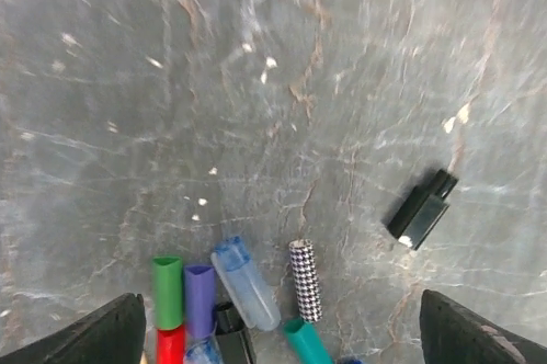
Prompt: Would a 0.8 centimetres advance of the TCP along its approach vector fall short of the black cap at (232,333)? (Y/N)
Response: Y.

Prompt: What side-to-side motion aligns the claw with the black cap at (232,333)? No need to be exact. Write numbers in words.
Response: Left two centimetres.

